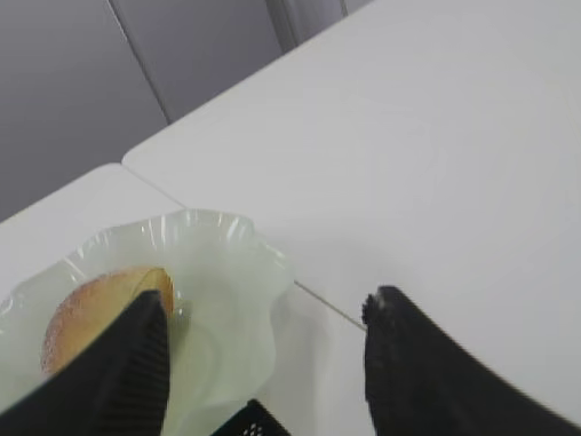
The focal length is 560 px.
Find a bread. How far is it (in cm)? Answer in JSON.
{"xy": [97, 302], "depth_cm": 35.5}
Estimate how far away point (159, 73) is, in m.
1.167
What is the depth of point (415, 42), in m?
0.695
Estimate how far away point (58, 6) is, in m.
1.015
